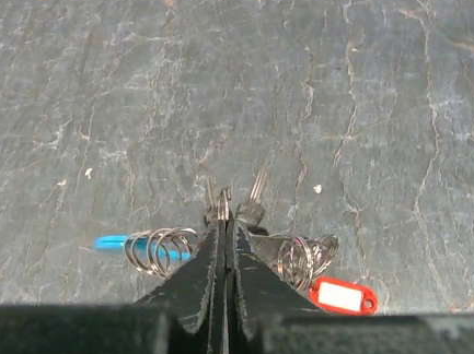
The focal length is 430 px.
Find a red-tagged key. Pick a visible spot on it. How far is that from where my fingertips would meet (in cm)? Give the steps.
Where the fingertips would meet: at (226, 231), depth ~ 14.9 cm
Red-tagged key: at (333, 295), depth ~ 29.4 cm
Forward = object depth - fingertip depth = 29.4 - 14.9 = 14.5 cm
Right of the fingertips ~ 7.1 cm
Down from the fingertips ~ 6.3 cm
Distance = sqrt(forward**2 + right**2 + down**2) = sqrt(14.5**2 + 7.1**2 + 6.3**2) = 17.3 cm
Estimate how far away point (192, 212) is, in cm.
35.2
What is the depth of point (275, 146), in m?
0.372
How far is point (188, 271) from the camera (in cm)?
9.9
